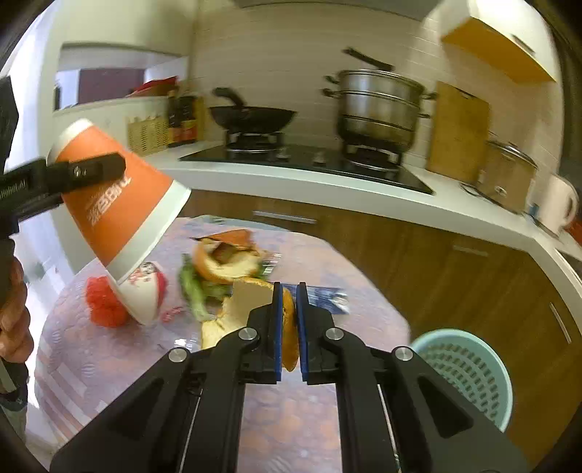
**Question:** Distance of the spot at [448, 252] relative to the spot at [268, 257], in inches? Use a full sentence.
**Answer:** The direct distance between the spot at [268, 257] and the spot at [448, 252] works out to 18 inches.

**Question:** Distance of the spot at [272, 63] relative to the spot at [289, 428], in inches? Use a full sentence.
**Answer:** The direct distance between the spot at [289, 428] and the spot at [272, 63] works out to 46 inches.

**Question:** Distance of the spot at [180, 374] relative to the spot at [331, 392], in inches? Use a full sentence.
**Answer:** The direct distance between the spot at [331, 392] and the spot at [180, 374] works out to 8 inches.

**Question:** Find the depth of the spot at [289, 428]. [inches] Use a full sentence.
**Answer:** Along the camera's viewing axis, the spot at [289, 428] is 6 inches out.

**Question:** From where this photo was taken, how far away is the spot at [180, 374], in inches? Use a full sentence.
**Answer:** The spot at [180, 374] appears at a camera distance of 2 inches.

**Question:** The spot at [272, 63] or the spot at [269, 246]: which one is farther away from the camera? Use a full sentence.
**Answer:** Checking the spot at [272, 63] against the spot at [269, 246], the farther from the camera turns out to be the spot at [272, 63].

**Question:** what is distance of the spot at [268, 257] to the camera
[inches] Use a full sentence.
**Answer:** The z-distance from the camera to the spot at [268, 257] is 15 inches.

**Question:** Seen from the camera, which is farther off, the spot at [331, 392] or the spot at [448, 252]? Use a full sentence.
**Answer:** Comparing the spot at [331, 392] with the spot at [448, 252], the object at greater depth is the spot at [448, 252].

